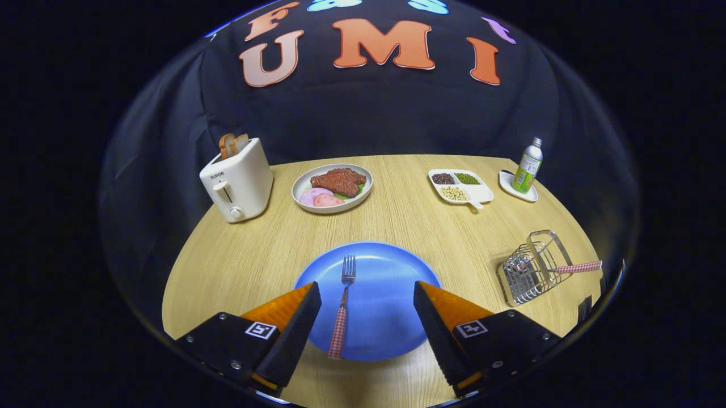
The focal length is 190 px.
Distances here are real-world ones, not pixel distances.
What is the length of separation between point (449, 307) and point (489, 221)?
0.323 m

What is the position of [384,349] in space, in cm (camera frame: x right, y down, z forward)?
(2.1, 18.9, 16.1)

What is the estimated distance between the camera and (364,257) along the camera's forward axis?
27.9 centimetres

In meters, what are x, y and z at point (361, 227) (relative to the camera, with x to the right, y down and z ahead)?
(-0.010, 0.034, 0.348)

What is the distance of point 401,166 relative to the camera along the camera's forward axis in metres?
0.545

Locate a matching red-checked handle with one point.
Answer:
(579, 267)

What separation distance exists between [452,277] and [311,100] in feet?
2.369

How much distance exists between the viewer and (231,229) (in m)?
0.351

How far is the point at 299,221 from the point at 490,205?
0.441m

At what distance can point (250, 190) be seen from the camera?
1.110ft

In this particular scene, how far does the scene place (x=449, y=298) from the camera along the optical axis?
0.348ft

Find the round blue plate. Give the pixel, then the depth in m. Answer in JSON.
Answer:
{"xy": [391, 317], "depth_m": 0.201}

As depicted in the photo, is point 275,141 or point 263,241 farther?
point 275,141

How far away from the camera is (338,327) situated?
0.174 metres

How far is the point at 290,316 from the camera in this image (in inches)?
3.42

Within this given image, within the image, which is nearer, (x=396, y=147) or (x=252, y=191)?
(x=252, y=191)

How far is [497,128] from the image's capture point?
582 mm

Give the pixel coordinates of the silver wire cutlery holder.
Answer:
(530, 269)

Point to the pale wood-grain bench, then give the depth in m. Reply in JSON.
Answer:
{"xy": [397, 220], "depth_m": 0.359}

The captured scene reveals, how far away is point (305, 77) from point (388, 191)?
1.824 ft

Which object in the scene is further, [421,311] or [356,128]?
[356,128]
